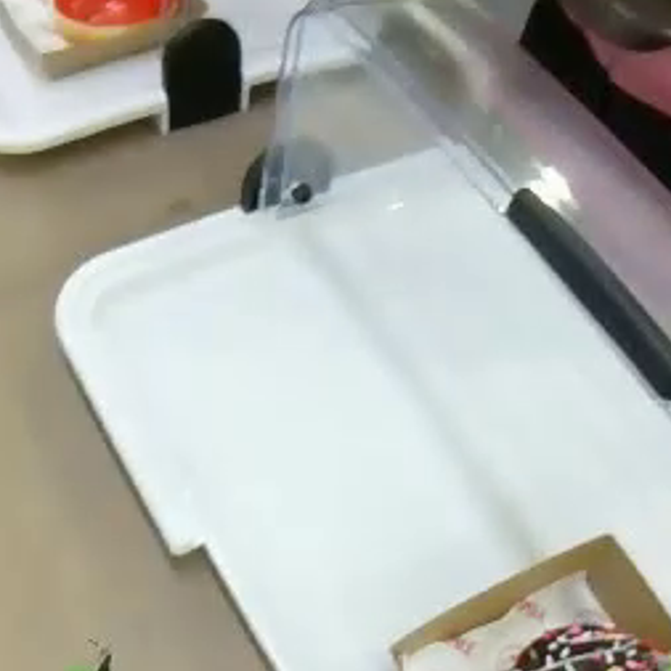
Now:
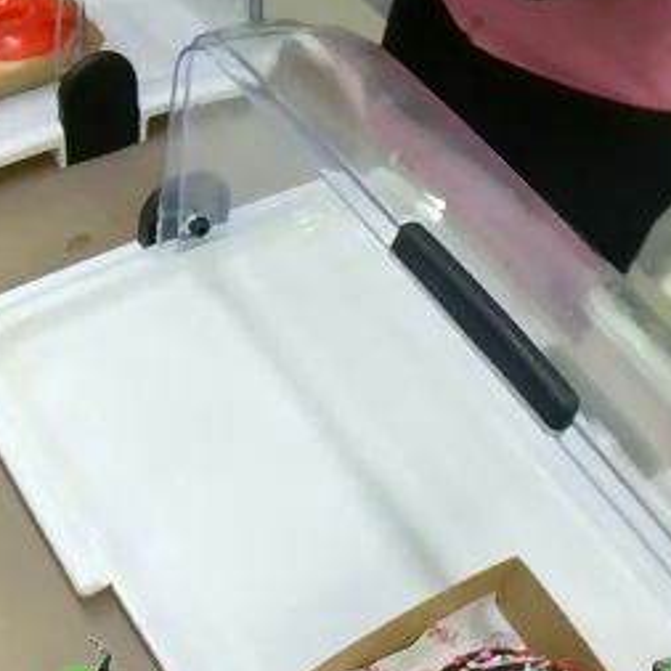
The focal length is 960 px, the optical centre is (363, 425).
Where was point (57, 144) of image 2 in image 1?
[159, 110]
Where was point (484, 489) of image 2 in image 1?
[578, 466]
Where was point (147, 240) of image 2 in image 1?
[249, 205]
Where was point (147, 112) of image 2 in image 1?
[250, 81]
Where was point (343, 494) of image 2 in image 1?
[438, 465]
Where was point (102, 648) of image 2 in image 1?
[191, 609]
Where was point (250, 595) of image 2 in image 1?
[343, 562]
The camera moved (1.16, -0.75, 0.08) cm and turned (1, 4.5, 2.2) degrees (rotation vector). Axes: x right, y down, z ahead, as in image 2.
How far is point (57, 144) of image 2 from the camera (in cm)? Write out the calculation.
Match in image 1: (159, 110)
Lens distortion: too large to triangulate
Estimated depth: about 58.4 cm
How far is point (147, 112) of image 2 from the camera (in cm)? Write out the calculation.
Match in image 1: (250, 81)
Lens distortion: too large to triangulate
Estimated depth: about 61.5 cm
